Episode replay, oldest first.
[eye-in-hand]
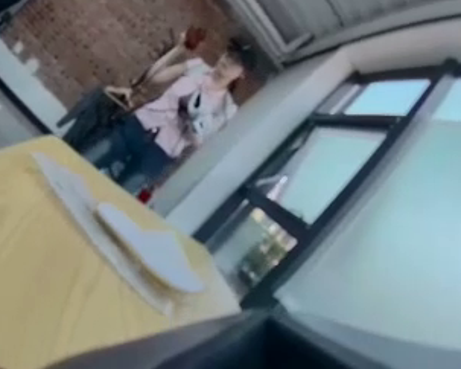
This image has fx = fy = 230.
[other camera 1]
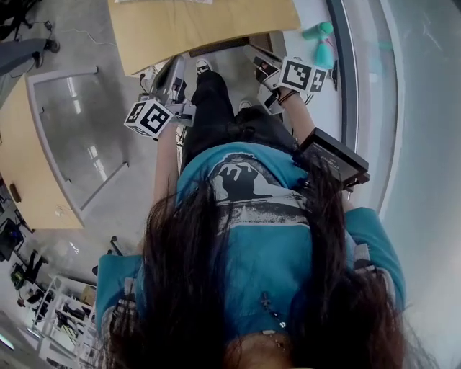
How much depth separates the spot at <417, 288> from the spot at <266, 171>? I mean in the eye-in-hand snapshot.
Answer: 121 cm
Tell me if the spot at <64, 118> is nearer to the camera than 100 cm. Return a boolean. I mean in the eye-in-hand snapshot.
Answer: false
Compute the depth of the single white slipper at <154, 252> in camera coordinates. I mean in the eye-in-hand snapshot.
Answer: 44 cm
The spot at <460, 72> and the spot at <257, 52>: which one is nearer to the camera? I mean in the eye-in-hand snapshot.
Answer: the spot at <460, 72>
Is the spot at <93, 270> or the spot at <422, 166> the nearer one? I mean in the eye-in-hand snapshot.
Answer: the spot at <93, 270>
